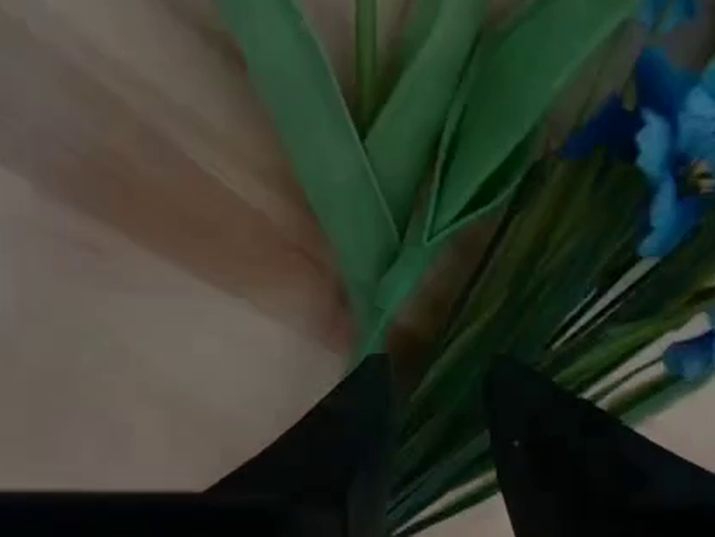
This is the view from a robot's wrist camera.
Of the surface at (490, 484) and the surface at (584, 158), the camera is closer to the surface at (584, 158).
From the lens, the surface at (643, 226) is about 115mm away.
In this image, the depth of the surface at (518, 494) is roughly 84mm.
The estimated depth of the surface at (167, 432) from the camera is 149mm.
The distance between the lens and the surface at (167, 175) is 130mm.
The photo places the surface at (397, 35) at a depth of 128mm.
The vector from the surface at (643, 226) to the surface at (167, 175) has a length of 105mm.
